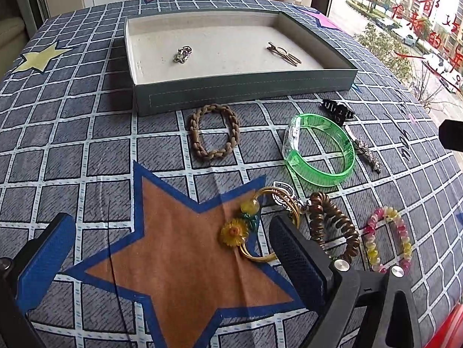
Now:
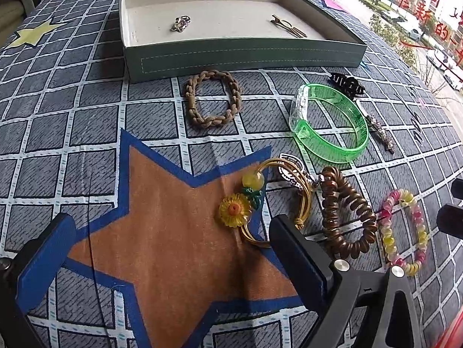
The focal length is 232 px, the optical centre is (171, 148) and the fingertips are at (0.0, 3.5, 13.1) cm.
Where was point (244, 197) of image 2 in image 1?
[242, 221]
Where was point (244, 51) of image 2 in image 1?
[242, 85]
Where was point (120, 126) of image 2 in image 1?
[132, 159]
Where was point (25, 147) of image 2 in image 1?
[44, 176]
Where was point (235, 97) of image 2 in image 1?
[234, 130]
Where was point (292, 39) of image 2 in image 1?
[286, 71]
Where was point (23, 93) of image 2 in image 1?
[36, 121]
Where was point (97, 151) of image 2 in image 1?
[112, 182]
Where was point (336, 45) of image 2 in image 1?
[328, 73]
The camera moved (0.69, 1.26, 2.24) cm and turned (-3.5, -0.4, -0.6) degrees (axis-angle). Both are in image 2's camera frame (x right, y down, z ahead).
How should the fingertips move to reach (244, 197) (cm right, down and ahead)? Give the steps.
Match in image 1: (242, 221)
Lens distortion: too large to triangulate
Estimated depth ≈ 12.2 cm
Right of the camera ≈ 4.0 cm
Down from the camera ≈ 2.7 cm
From the fingertips = (right, down, depth) - fingertips = (4.0, 2.7, 12.2) - (0.0, 3.5, 13.1) = (4.0, -0.8, -0.9) cm
Between the fingers? maybe
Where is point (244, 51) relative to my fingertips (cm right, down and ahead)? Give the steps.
Match in image 1: (242, 85)
Lens distortion: too large to triangulate
Estimated depth ≈ 18.5 cm
Right of the camera ≈ 6.5 cm
Down from the camera ≈ -8.6 cm
From the fingertips = (right, down, depth) - fingertips = (6.5, -8.6, 18.5) - (0.0, 3.5, 13.1) = (6.5, -12.1, 5.4) cm
Between the fingers? no
